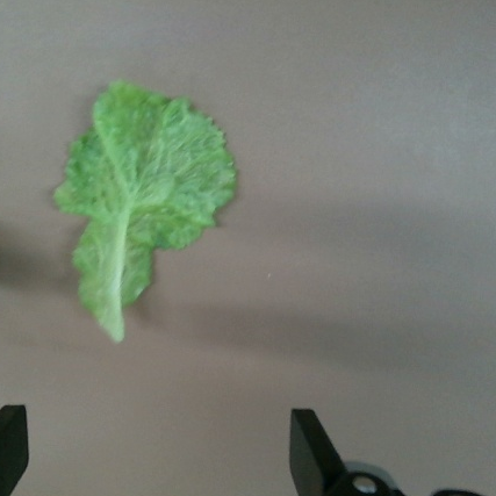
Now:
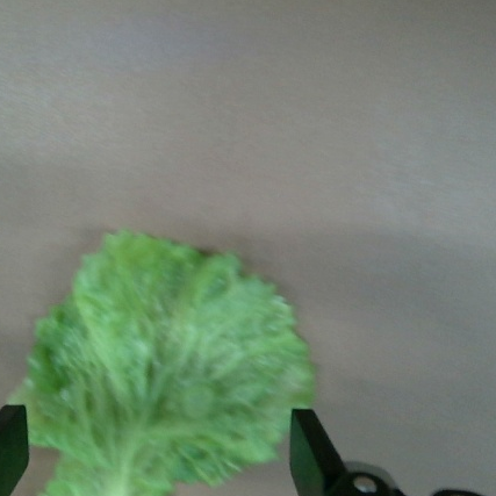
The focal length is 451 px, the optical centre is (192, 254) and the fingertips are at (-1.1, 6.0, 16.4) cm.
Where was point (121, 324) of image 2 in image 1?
[121, 135]
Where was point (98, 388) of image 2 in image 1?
[108, 182]
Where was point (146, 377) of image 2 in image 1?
[136, 171]
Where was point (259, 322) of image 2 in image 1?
[202, 141]
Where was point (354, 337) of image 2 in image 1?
[261, 152]
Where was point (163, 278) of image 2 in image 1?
[145, 115]
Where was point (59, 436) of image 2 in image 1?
[87, 208]
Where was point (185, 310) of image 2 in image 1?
[158, 133]
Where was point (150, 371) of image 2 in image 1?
[138, 167]
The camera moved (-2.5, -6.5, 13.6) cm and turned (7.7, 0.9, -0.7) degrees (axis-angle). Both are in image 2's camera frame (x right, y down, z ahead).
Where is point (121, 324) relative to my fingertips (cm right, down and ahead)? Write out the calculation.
Same point in image 1: (121, 135)
Lens distortion: small
Without the rotation = (121, 135) rotated by (-7.7, -0.9, 0.7) degrees = (117, 197)
Shift in y = 197 - 324 = -127 px
Pixels from centre = 197 - 254 = -57 px
Depth = (focal length * move down - pixels from centre * move ahead) / shift = (451 * (-6.5) - (-57) * 13.6) / (-127) = (-2931.5 - (-775.2)) / (-127) = -2156.3 / (-127) = 17.0 cm
Right of the camera = (x - centre x) * depth / focal length = (121 - 192) * 17.0 / 451 = -2.7 cm
Down from the camera = (y - centre y) * depth / focal length = (324 - 254) * 17.0 / 451 = 2.6 cm
Offset = (right, down, depth) - fingertips = (-2.7, 2.6, 17.0) - (-1.1, 6.0, 16.4) = (-1.6, -3.4, 0.6) cm
Between the fingers? no
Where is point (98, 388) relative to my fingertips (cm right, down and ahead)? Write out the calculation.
Same point in image 1: (108, 182)
Lens distortion: small
Without the rotation = (108, 182) rotated by (-7.7, -0.9, 0.7) degrees = (102, 242)
Shift in y = 242 - 388 = -146 px
Pixels from centre = 242 - 254 = -12 px
Depth = (focal length * move down - pixels from centre * move ahead) / shift = (451 * (-6.5) - (-12) * 13.6) / (-146) = (-2931.5 - (-163.2)) / (-146) = -2768.3 / (-146) = 19.0 cm
Right of the camera = (x - centre x) * depth / focal length = (98 - 192) * 19.0 / 451 = -4.0 cm
Down from the camera = (y - centre y) * depth / focal length = (388 - 254) * 19.0 / 451 = 5.6 cm
Offset = (right, down, depth) - fingertips = (-4.0, 5.6, 19.0) - (-1.1, 6.0, 16.4) = (-2.9, -0.4, 2.6) cm
Between the fingers? no
